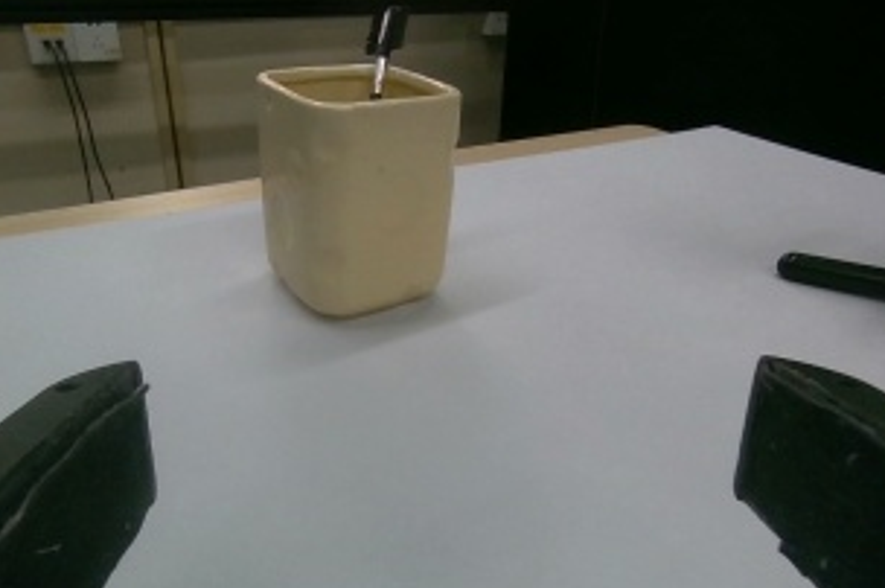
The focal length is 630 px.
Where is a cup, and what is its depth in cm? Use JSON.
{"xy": [356, 184], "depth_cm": 28.3}
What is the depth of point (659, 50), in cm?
131.2
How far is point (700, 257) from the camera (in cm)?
41.1
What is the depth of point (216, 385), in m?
0.280
